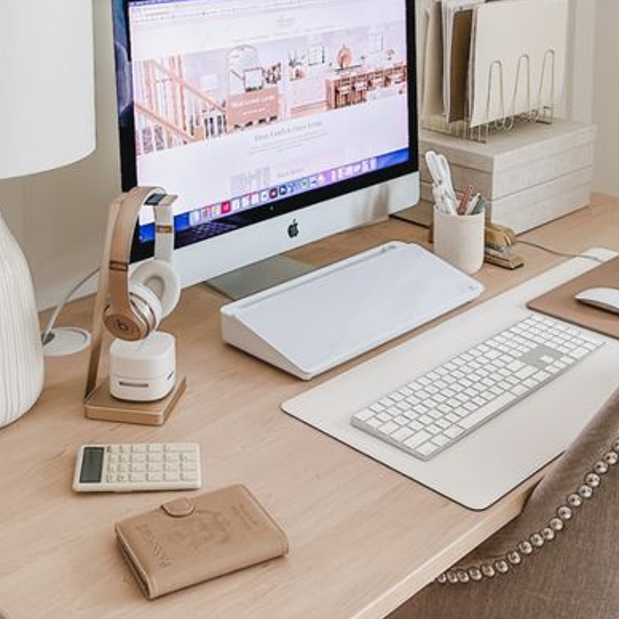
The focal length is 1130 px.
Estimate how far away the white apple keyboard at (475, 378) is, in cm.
131.5
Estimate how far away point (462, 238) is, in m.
1.70
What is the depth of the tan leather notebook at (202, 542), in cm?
101.0
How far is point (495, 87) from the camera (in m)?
1.97
